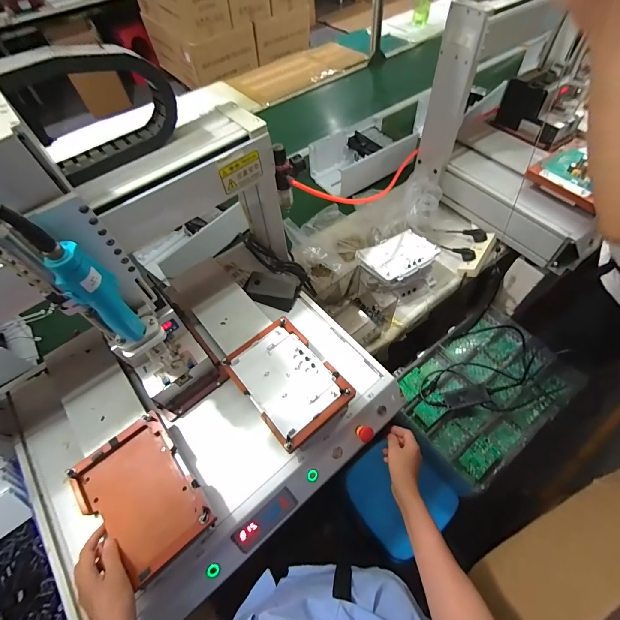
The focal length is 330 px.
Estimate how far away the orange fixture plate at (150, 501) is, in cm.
53.0
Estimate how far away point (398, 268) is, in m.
0.886
